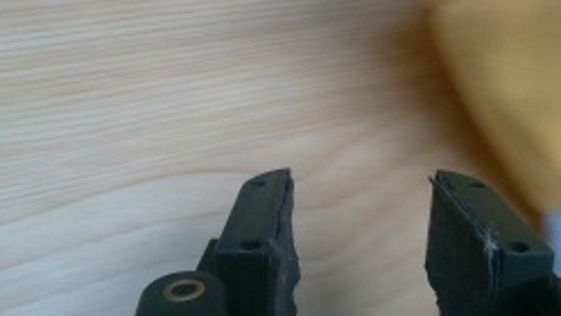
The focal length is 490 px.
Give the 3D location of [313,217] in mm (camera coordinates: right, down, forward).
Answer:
(9, 17, 136)

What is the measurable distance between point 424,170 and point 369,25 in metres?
0.06

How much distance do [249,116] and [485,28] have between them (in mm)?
71

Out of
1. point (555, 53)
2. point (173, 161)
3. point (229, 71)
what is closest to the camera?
point (555, 53)

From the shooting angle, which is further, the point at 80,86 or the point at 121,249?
the point at 80,86

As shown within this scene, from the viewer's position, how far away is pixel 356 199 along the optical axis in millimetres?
141

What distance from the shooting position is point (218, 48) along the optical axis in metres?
0.17

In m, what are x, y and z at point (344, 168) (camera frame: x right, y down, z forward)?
(0.020, 0.003, 0.147)

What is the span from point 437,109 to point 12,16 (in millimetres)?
142

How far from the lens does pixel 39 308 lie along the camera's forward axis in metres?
0.12

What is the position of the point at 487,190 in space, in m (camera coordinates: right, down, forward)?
(0.039, 0.006, 0.090)

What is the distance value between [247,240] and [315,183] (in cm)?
6.8

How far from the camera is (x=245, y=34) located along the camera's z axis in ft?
0.57

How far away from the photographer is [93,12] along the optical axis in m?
0.17

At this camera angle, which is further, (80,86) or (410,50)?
(410,50)

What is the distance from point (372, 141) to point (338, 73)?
2.9 centimetres

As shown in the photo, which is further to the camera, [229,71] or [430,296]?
[229,71]

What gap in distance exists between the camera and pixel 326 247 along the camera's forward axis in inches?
5.19

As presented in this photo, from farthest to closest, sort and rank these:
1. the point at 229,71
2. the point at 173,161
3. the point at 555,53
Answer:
the point at 229,71 → the point at 173,161 → the point at 555,53

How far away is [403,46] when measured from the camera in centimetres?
17.9

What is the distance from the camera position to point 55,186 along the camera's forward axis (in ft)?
0.44

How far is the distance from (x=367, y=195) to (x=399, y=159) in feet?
0.06

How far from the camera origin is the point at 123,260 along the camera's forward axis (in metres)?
0.12
